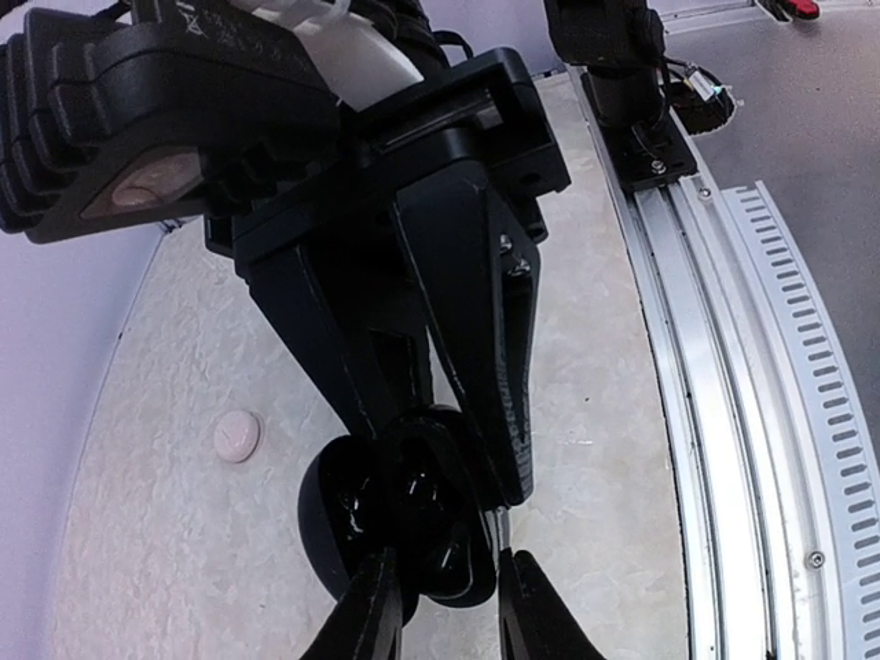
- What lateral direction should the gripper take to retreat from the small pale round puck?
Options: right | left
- right
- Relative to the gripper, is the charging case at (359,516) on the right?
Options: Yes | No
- No
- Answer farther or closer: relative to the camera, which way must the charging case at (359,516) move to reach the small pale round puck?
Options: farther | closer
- farther
